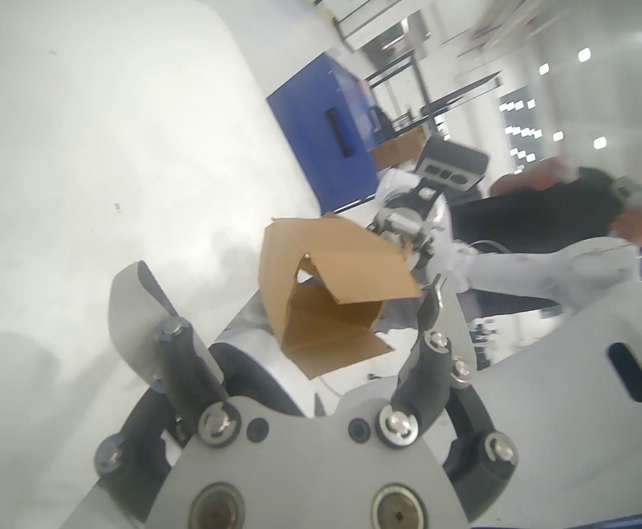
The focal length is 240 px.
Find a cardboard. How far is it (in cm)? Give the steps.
Pixel: (407, 148)
Edges: (395, 138), (405, 161)
Size in the image = sqrt((405 - 395)^2 + (161 - 138)^2) = 25 px
Real size: about 8.6 cm
Distance = focal length * real size / size in the image = 240 * 8.6 / 25 = 82.6 cm
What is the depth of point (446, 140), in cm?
24.3
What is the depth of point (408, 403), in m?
0.066
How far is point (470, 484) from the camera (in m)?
0.058
